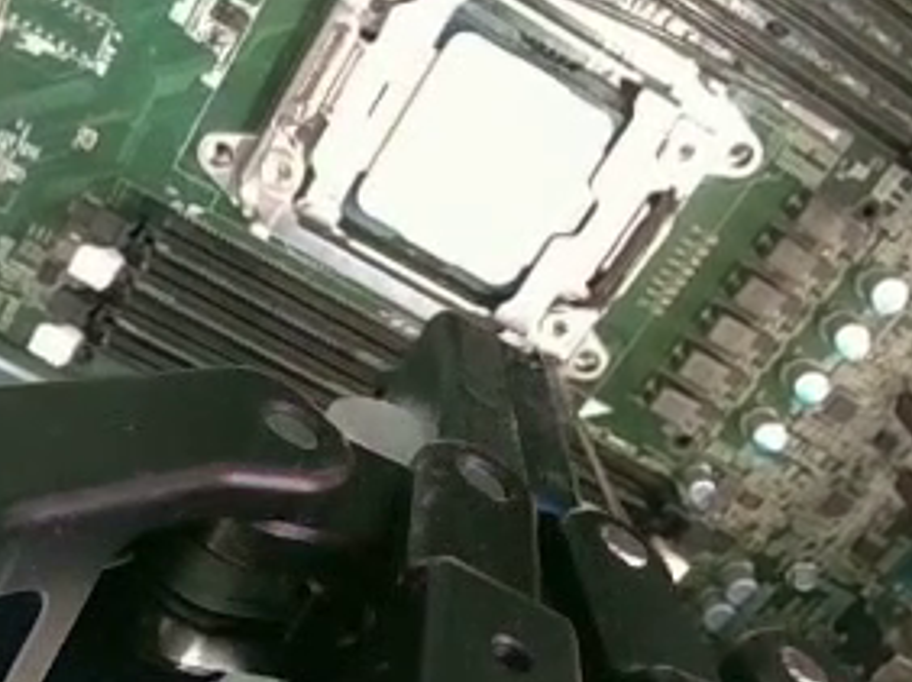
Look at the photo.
cpu in frame ... true
